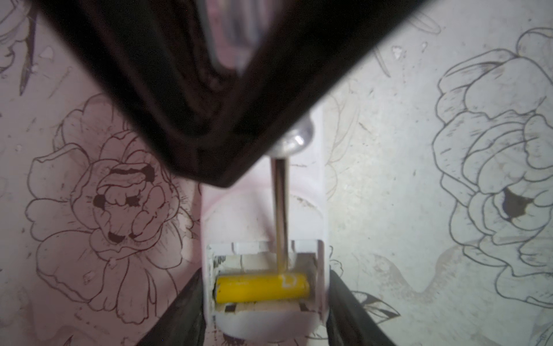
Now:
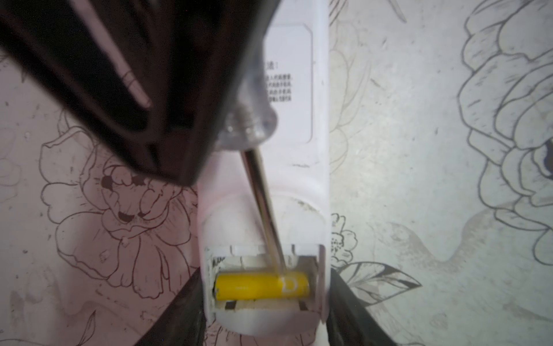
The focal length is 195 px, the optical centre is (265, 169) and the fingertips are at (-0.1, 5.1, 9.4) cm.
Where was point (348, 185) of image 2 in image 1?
[337, 218]
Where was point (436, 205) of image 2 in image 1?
[413, 239]
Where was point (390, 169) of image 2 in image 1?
[374, 204]
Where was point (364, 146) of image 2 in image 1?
[351, 181]
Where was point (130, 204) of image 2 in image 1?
[122, 225]
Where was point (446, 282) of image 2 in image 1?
[422, 313]
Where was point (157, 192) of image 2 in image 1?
[152, 214]
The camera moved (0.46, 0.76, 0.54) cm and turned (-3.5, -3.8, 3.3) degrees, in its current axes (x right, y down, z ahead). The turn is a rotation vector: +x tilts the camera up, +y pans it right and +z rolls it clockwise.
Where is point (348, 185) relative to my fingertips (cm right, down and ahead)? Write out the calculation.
In image 1: (337, 218)
Lens distortion: small, but non-square pixels can throw off triangulation
Depth ~ 9.3 cm
Right of the camera = (x - centre x) * depth / focal length = (348 - 265) * 9.3 / 195 = 4.0 cm
Down from the camera = (y - centre y) * depth / focal length = (185 - 169) * 9.3 / 195 = 0.8 cm
Offset = (right, down, depth) - fingertips = (4.0, 0.8, 9.3) - (-0.1, 5.1, 9.4) = (4.1, -4.3, -0.1) cm
Would the fingertips close on that exact spot? no
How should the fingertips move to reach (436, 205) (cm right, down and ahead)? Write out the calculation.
In image 1: (413, 239)
Lens distortion: small, but non-square pixels can throw off triangulation
Depth ~ 9.1 cm
Right of the camera = (x - centre x) * depth / focal length = (436 - 265) * 9.1 / 195 = 8.0 cm
Down from the camera = (y - centre y) * depth / focal length = (205 - 169) * 9.1 / 195 = 1.7 cm
Offset = (right, down, depth) - fingertips = (8.0, 1.7, 9.1) - (-0.1, 5.1, 9.4) = (8.1, -3.4, -0.3) cm
Would the fingertips close on that exact spot? no
